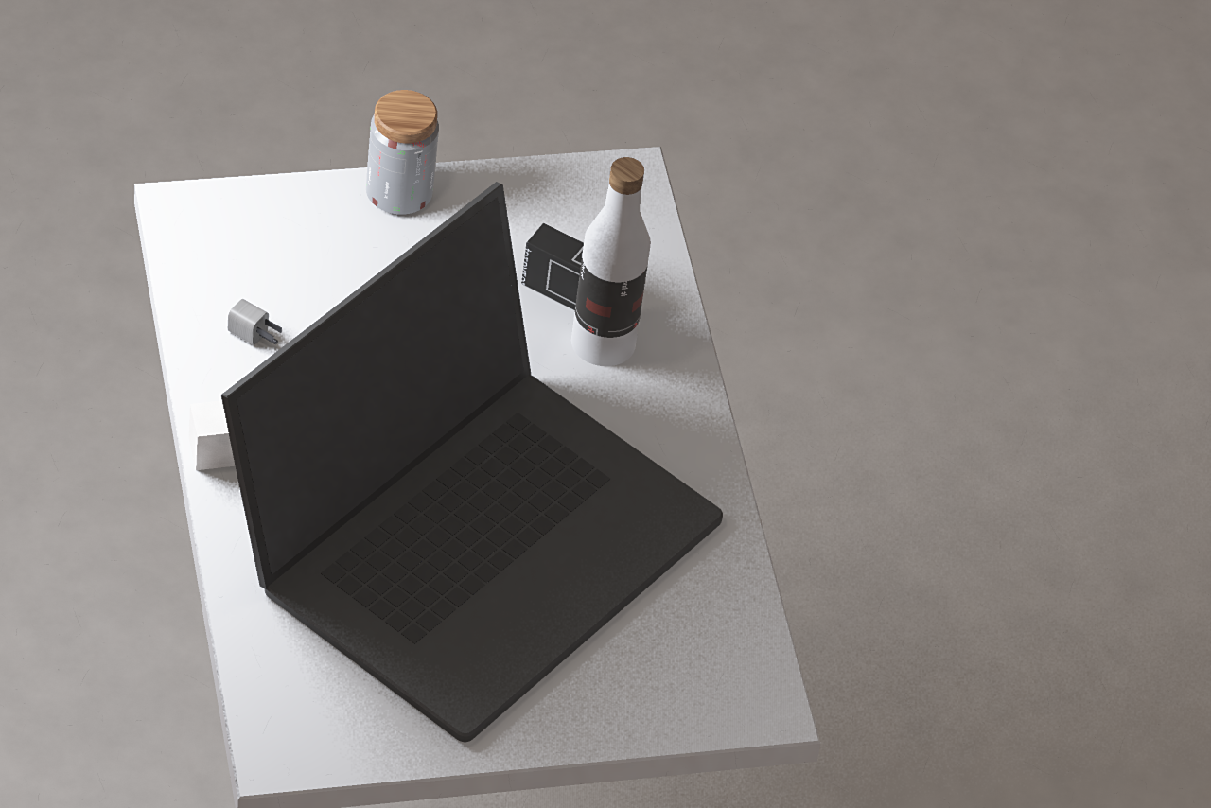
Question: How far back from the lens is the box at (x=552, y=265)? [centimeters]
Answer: 432

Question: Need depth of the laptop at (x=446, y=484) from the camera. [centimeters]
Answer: 418

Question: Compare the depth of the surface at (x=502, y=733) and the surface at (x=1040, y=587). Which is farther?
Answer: surface at (x=1040, y=587)

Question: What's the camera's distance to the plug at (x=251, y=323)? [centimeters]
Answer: 426

